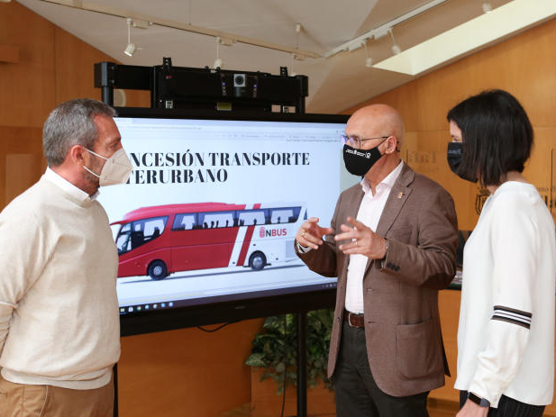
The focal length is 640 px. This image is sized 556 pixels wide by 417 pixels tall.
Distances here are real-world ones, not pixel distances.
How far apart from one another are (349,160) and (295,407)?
2.10 metres

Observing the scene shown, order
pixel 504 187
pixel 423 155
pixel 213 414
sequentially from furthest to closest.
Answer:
pixel 423 155 > pixel 213 414 > pixel 504 187

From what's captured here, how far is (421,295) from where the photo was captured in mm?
2241

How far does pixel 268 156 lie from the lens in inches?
119

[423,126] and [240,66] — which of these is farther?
[423,126]

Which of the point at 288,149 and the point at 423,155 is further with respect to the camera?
the point at 423,155

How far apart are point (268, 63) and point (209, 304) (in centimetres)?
377

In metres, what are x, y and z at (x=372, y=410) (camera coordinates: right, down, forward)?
(0.35, 0.75, 2.36)

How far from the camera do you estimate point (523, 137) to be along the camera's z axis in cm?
171

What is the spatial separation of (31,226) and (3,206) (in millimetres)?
3426

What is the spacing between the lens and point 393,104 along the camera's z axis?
8.19m

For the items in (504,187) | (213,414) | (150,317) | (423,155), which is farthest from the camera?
(423,155)

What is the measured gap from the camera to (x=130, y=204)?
2653mm

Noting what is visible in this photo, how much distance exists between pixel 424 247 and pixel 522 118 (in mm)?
626

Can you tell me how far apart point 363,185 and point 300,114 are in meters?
0.80

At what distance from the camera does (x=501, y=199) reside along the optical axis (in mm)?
1615

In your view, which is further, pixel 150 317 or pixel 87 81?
pixel 87 81

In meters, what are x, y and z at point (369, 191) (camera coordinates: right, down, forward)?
(0.35, -0.06, 2.39)

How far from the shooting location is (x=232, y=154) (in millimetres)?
2915

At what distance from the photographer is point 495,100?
1719 mm

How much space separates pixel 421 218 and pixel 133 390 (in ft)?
5.75

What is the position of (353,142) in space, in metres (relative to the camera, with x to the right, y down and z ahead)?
(0.28, -0.24, 2.35)

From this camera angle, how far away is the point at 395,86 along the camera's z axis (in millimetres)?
8074
